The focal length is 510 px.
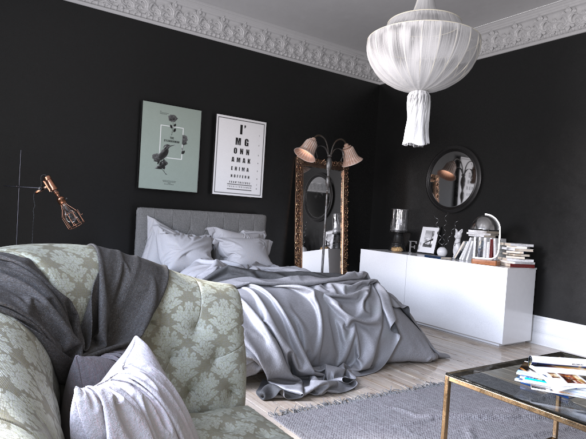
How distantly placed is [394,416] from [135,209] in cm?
407

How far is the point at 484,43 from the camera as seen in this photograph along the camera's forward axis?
6579 millimetres

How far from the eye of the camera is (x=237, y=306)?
7.90ft

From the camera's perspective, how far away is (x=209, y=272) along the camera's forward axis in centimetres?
483

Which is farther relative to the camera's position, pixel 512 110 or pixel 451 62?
pixel 512 110

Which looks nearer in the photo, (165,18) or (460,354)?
(460,354)

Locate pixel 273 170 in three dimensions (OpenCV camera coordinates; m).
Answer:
(-0.27, -0.84, 7.22)

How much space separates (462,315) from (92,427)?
5464mm

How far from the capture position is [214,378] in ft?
7.46

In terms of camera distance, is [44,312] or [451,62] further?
[451,62]

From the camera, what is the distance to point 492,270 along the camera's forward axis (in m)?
5.68

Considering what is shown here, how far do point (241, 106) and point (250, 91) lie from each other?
26cm

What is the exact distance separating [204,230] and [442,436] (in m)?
4.48

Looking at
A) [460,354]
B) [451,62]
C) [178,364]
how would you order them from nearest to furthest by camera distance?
1. [178,364]
2. [451,62]
3. [460,354]

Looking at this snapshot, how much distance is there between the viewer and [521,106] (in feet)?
20.3

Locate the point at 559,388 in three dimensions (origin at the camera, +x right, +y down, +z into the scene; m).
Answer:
(1.15, 0.69, 2.19)

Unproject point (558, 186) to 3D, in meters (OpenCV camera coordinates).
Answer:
(3.02, -0.49, 5.76)

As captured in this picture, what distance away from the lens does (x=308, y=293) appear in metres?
4.42

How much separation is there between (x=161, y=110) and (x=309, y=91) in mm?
2326

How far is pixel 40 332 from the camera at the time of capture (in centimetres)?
145

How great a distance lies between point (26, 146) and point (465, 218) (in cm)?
539

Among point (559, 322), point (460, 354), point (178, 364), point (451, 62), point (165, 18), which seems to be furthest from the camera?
point (165, 18)

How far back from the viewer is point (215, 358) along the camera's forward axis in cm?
232
